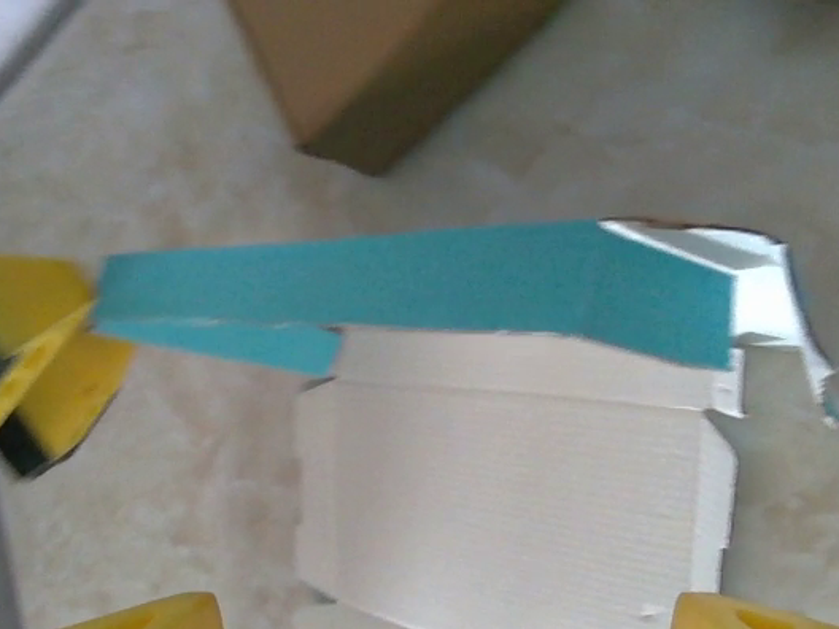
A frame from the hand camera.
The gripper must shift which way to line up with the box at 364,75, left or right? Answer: left
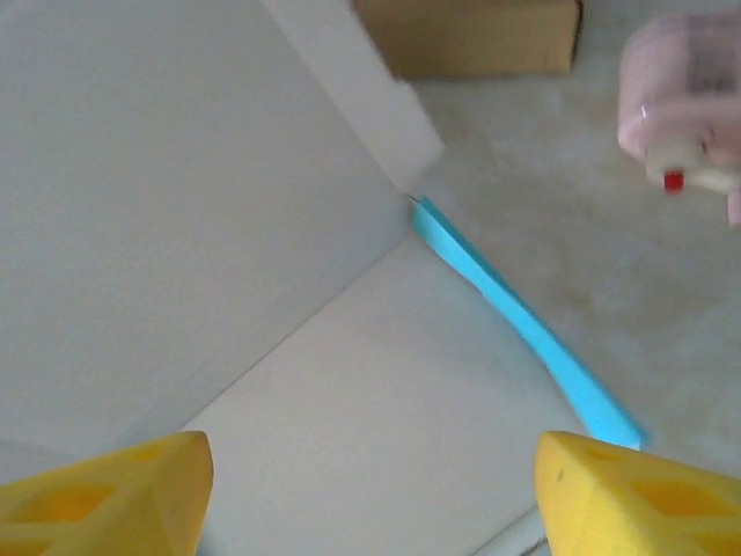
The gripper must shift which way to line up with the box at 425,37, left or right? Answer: right
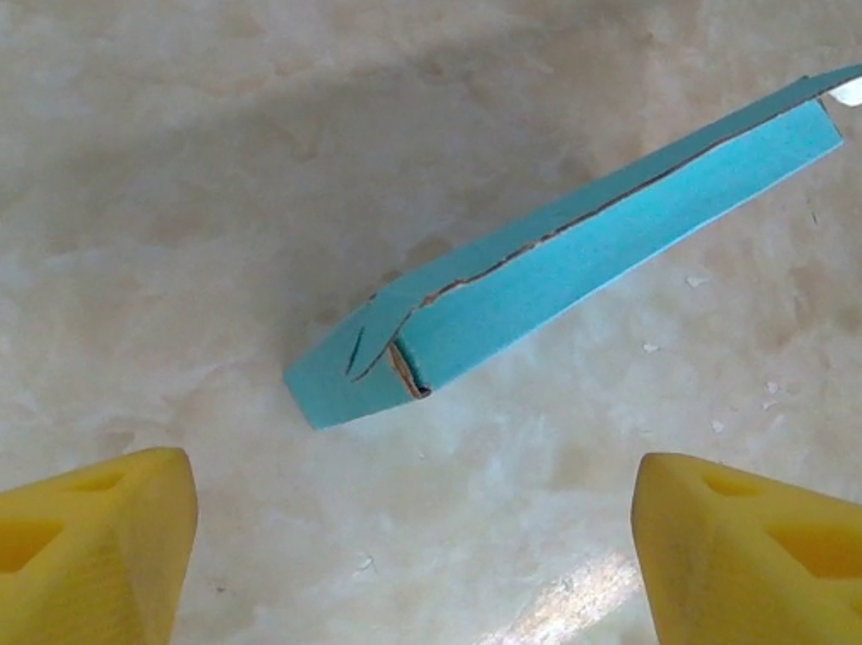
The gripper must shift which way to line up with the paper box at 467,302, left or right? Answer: right
